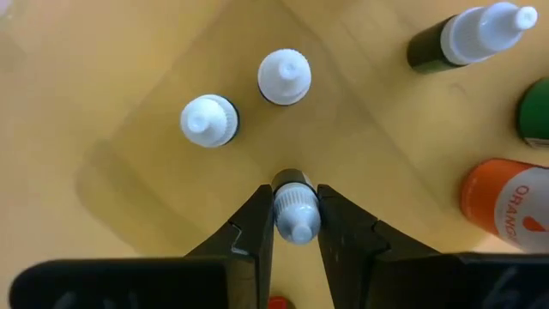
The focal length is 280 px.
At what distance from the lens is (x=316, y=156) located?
130mm

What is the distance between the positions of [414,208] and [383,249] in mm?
86

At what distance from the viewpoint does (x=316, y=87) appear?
4.95 inches

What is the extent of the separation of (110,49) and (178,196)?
0.233ft

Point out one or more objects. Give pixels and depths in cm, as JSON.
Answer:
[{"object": "dark food coloring bottle", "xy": [296, 209], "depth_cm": 8.8}]

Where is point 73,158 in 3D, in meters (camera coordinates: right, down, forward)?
(-0.090, 0.003, 0.126)

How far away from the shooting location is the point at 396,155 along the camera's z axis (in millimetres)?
131

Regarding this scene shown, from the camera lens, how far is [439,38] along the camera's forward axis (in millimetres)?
99

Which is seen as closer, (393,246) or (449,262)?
(449,262)

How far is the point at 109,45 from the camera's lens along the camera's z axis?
12.0cm

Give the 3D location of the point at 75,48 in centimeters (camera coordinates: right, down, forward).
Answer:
(-8.5, -4.5, 11.9)

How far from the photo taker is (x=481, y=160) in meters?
0.133

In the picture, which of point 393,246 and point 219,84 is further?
point 219,84

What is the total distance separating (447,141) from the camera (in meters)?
0.131

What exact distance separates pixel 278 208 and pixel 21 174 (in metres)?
0.121

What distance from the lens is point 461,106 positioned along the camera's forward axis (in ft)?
0.424

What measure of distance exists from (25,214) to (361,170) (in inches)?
6.23
